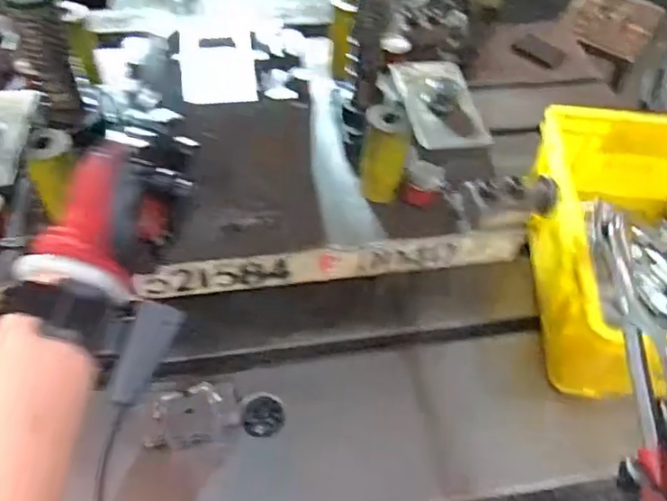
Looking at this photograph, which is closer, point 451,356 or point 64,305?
point 64,305

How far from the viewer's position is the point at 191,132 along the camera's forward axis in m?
0.602

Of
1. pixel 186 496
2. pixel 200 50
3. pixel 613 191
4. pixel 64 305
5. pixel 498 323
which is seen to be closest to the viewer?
pixel 64 305

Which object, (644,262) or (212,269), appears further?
(644,262)

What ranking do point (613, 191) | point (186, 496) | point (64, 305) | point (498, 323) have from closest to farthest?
1. point (64, 305)
2. point (186, 496)
3. point (498, 323)
4. point (613, 191)

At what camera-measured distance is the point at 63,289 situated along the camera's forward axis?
1.157ft

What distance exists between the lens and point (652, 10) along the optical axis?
188.3 cm

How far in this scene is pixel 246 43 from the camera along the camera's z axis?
641 mm

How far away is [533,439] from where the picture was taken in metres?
0.642

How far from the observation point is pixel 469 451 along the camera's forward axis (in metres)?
0.628

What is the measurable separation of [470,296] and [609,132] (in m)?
0.283

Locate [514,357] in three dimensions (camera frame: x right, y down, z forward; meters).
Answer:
(0.207, 0.122, 0.679)

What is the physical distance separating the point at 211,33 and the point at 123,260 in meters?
0.350

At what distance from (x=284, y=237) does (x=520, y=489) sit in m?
0.356

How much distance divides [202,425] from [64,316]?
0.884 ft

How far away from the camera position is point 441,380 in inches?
25.80

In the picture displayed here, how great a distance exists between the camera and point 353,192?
630mm

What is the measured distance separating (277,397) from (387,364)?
0.124 m

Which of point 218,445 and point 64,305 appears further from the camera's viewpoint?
point 218,445

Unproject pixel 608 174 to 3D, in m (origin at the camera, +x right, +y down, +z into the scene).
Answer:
(0.364, -0.100, 0.792)

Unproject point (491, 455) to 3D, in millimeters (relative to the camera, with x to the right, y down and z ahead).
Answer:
(167, 218, 629)

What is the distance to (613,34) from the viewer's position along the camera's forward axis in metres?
1.732

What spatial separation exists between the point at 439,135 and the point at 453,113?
0.030 m
